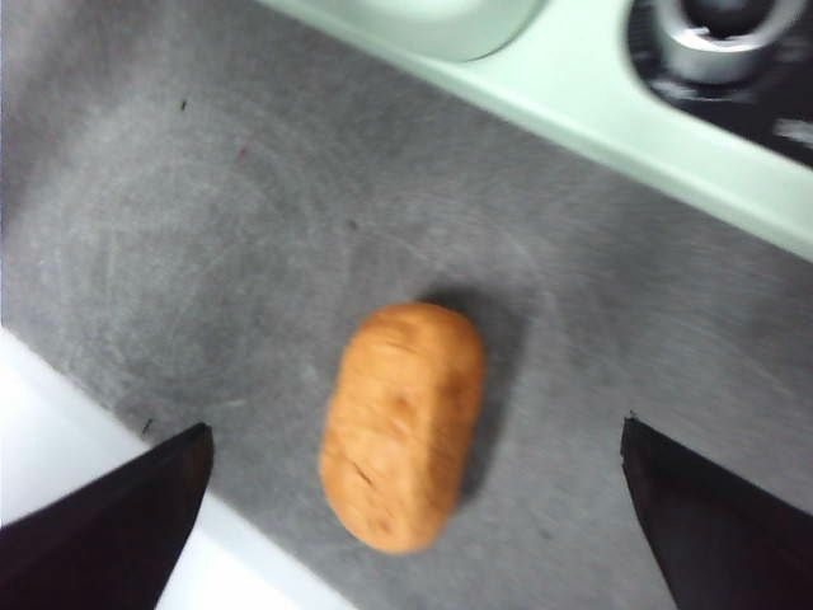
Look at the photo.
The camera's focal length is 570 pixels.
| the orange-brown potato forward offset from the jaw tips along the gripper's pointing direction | 6.0 centimetres |
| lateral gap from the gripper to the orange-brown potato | 0.5 centimetres to the left |
